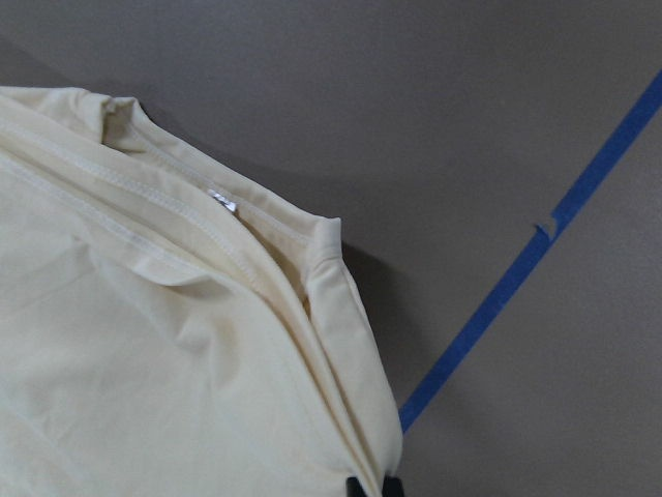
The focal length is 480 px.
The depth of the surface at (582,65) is 23.3 cm.
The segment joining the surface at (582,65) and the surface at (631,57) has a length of 2.2 cm.
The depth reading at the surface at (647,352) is 24.6 cm.
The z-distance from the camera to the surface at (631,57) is 22.8 cm.
